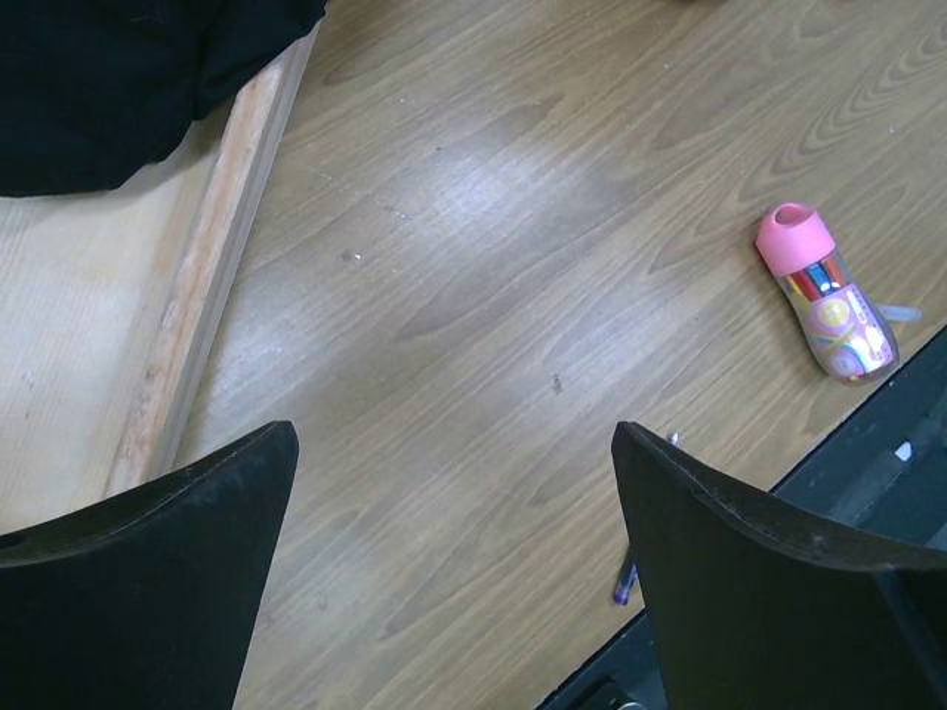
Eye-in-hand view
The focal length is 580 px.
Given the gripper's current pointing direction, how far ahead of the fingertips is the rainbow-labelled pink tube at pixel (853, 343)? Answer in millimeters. 179 millimeters in the pointing direction.
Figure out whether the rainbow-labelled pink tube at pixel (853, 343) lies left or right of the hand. The answer is right.
